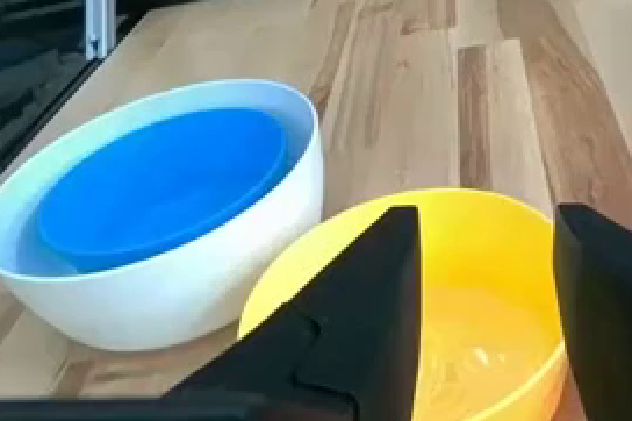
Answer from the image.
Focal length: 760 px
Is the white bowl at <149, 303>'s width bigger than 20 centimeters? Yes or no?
No
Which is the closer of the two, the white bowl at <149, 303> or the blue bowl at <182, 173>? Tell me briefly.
Looks like the white bowl.
